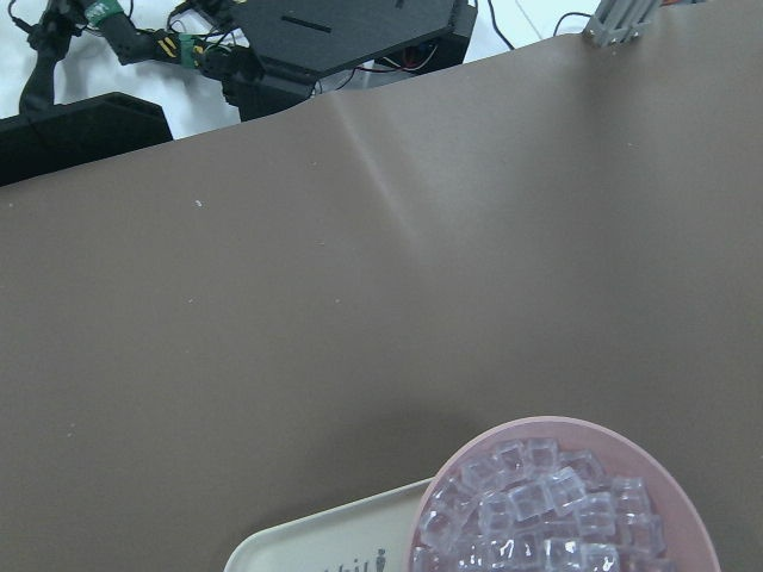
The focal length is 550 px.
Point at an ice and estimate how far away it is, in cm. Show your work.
Pixel: (565, 487)
Edge pixels: (557, 472), (574, 506)
Apparent size = √((574 - 557)² + (506 - 472)²) = 38 px
Real size ≈ 2.5 cm
Distance = focal length · real size / apparent size = 550 · 2.5 / 38 = 36.2 cm
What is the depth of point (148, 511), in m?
0.40
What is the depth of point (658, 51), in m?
0.64
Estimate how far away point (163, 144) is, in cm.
52.3
